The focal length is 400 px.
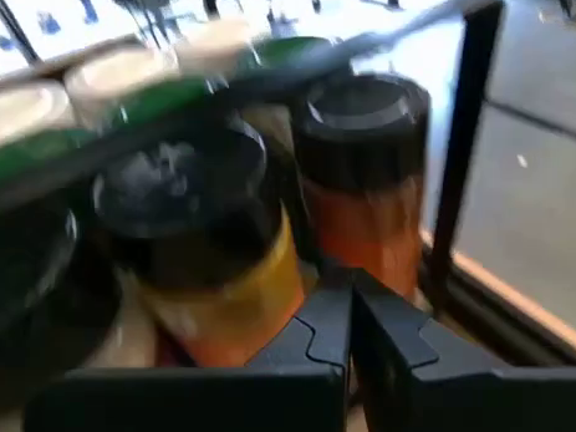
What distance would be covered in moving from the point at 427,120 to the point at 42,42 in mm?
3334

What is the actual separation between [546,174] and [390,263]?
1562mm

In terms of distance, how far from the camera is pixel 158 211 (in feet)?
0.325

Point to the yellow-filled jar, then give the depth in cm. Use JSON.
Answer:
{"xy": [205, 239], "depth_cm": 9.7}

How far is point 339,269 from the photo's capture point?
103mm

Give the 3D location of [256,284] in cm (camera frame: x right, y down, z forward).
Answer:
(-0.8, 1.8, 11.0)

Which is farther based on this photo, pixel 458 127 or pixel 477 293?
pixel 477 293

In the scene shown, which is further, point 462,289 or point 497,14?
point 462,289

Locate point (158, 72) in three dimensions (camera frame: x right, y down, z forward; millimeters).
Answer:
(-49, -54, 156)

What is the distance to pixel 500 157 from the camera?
151.7 cm

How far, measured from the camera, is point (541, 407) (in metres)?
0.034

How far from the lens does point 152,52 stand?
171 millimetres

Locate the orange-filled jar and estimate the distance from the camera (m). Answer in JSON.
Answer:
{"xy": [368, 225], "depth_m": 0.132}

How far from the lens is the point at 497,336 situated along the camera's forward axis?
0.201 m

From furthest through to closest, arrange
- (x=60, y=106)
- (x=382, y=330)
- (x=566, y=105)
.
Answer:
(x=566, y=105) → (x=60, y=106) → (x=382, y=330)

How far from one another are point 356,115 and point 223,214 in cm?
4.9

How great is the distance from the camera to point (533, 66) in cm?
195.8

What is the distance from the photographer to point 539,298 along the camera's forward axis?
107.8cm

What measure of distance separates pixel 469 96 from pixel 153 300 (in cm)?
10.7
